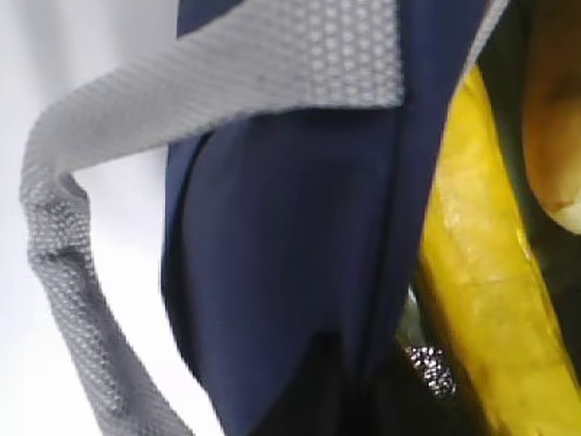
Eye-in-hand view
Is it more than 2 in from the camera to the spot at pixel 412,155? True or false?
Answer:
True
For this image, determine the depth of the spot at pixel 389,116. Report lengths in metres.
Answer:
Approximately 0.110 m.
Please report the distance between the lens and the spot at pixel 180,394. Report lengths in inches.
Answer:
About 12.4 in from the camera.
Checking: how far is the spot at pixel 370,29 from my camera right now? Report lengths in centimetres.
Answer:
Around 10.6 cm.
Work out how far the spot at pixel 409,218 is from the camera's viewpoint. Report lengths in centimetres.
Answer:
Estimated at 11.1 cm.
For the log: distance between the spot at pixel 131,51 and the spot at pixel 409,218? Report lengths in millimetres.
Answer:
About 216 mm, straight-line.
